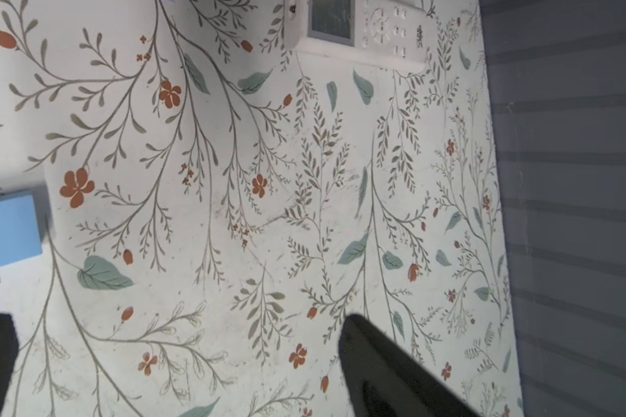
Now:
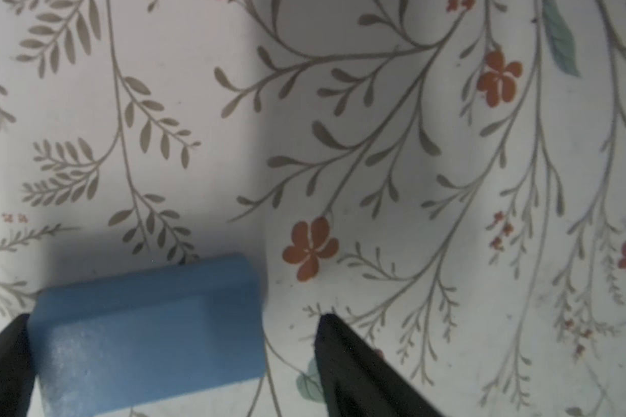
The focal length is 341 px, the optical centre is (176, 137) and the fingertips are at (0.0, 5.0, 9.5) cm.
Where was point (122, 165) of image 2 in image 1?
out of view
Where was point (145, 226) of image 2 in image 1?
out of view
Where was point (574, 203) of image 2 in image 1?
[222, 158]
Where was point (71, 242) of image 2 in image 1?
out of view
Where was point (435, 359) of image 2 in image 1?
[163, 254]
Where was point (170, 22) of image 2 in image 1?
out of view
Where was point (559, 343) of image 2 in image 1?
[232, 239]
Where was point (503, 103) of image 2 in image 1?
[174, 106]
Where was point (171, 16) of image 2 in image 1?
out of view
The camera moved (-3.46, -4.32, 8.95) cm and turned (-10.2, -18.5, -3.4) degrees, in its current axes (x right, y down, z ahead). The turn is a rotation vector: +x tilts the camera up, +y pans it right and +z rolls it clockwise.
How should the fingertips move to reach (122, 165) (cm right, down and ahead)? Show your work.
Same point in image 1: out of view, so can't triangulate
Depth by eye ~ 9.6 cm
Right of the camera = (x - centre x) * depth / focal length = (122 - 176) * 9.6 / 341 = -1.5 cm
Down from the camera = (y - centre y) * depth / focal length = (165 - 137) * 9.6 / 341 = 0.8 cm
From the fingertips = (right, down, depth) - fingertips = (-1.5, 0.8, 9.6) - (0.0, 5.0, 9.5) = (-1.5, -4.2, 0.1) cm
Between the fingers? no
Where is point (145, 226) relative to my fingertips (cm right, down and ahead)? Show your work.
Same point in image 1: out of view, so can't triangulate
Depth by eye ~ 9.9 cm
Right of the camera ~ -0.9 cm
Down from the camera ~ 2.4 cm
From the fingertips = (right, down, depth) - fingertips = (-0.9, 2.4, 9.9) - (0.0, 5.0, 9.5) = (-0.9, -2.6, 0.4) cm
Between the fingers? no
